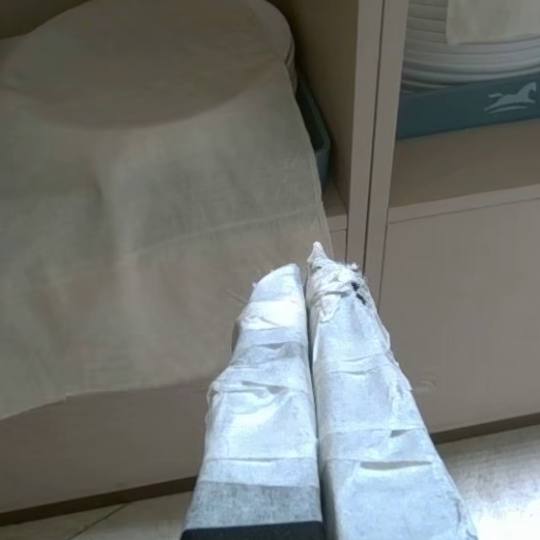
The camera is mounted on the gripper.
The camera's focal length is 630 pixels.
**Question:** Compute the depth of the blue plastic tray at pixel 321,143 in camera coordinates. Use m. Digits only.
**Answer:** 0.486

